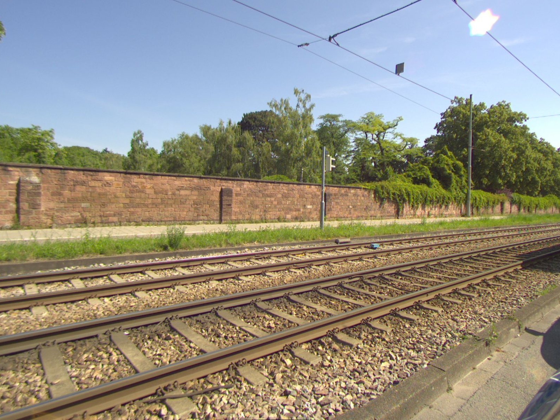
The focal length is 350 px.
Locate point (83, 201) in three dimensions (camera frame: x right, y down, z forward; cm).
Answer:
(-697, -29, 1234)

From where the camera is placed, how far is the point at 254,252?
29.2 ft

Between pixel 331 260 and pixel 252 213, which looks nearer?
pixel 331 260

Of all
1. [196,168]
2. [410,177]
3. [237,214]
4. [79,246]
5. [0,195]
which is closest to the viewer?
[79,246]

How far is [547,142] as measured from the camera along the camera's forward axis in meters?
71.1

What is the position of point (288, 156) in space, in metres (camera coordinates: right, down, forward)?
(0.92, -5.71, 38.59)

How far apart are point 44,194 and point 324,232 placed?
31.3 ft

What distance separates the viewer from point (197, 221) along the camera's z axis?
1518 centimetres

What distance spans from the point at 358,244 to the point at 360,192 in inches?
448

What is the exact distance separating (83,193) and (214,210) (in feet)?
17.3

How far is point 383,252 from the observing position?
1002cm

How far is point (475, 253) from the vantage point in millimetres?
10388

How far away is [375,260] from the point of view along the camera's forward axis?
895 cm

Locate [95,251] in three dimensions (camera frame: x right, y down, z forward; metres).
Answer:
(-4.01, 0.87, 7.57)

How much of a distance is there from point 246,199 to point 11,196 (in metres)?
8.94

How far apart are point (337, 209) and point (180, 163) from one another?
159 ft

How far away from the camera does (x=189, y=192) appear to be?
48.8 ft

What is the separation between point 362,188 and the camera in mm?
22566

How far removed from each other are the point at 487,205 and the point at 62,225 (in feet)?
134

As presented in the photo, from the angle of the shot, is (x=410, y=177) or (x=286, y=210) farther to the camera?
(x=410, y=177)

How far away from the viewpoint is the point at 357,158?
158ft

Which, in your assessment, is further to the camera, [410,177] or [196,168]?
[196,168]

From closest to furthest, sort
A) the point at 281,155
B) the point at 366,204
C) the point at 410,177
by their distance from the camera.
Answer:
the point at 366,204, the point at 410,177, the point at 281,155
